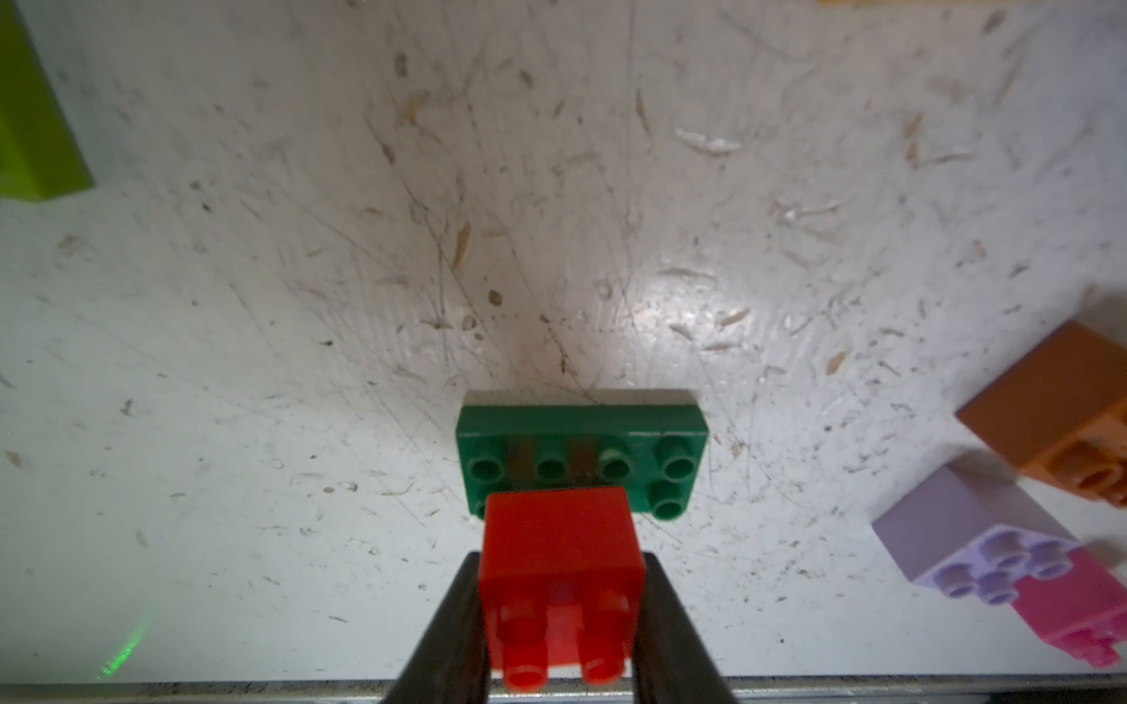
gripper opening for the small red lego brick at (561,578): 3.1 cm
